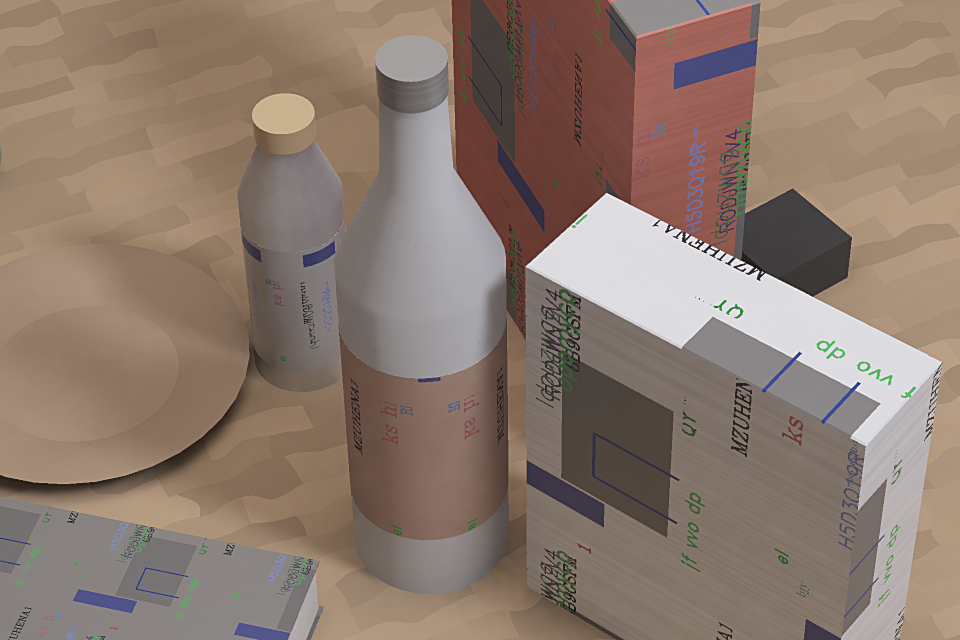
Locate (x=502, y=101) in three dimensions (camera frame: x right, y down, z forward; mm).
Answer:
(11, -108, 1336)

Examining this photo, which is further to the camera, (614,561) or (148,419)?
(148,419)

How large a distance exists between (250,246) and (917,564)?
1.184ft

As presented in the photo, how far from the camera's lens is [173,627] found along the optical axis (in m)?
1.244

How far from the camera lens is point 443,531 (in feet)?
4.163

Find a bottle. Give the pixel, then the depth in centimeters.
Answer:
(291, 247), 132.4 centimeters

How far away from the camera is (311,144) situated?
1307 mm

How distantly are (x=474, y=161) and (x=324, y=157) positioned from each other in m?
0.116

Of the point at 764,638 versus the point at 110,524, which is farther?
the point at 110,524

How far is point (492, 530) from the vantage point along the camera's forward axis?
1.290 m

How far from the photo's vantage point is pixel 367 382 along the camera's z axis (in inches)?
47.60

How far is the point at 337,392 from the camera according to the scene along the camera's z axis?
4.579 ft

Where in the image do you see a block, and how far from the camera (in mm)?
(796, 244), 1426 mm

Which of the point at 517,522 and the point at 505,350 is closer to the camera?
the point at 505,350

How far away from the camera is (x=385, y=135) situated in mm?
1132

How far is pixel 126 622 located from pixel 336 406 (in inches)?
7.60

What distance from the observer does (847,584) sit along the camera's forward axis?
1.137 meters

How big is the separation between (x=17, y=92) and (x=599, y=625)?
515mm

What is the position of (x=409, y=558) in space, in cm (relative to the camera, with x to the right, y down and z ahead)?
(-3.3, 11.3, 128.4)
